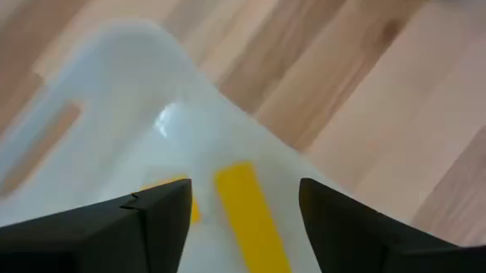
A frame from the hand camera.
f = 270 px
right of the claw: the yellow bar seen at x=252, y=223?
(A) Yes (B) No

(A)

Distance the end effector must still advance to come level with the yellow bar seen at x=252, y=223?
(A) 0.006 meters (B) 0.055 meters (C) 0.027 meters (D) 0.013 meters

(B)

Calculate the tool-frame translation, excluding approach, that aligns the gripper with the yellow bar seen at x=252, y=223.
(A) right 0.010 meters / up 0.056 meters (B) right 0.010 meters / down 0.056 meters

(B)

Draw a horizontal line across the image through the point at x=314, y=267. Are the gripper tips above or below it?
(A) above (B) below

(A)

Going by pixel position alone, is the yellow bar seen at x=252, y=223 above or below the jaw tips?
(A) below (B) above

(A)

